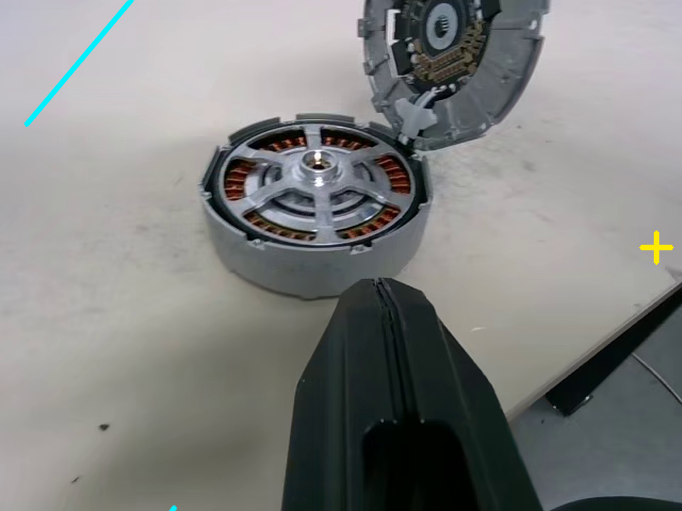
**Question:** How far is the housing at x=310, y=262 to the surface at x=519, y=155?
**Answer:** Approximately 0.147 metres

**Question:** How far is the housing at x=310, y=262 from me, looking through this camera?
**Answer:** Approximately 0.142 metres

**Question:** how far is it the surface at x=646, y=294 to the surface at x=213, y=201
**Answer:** Approximately 0.172 metres

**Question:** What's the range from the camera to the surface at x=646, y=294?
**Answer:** Approximately 0.164 metres

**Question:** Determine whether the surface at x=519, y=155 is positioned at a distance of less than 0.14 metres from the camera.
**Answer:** No

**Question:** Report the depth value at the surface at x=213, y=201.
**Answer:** Approximately 0.154 metres

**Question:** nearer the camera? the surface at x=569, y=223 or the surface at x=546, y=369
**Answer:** The surface at x=546, y=369

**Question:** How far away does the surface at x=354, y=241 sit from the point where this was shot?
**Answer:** Approximately 0.146 metres

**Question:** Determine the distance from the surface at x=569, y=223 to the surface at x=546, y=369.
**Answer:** Approximately 0.081 metres

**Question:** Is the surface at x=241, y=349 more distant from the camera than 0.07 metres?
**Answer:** Yes

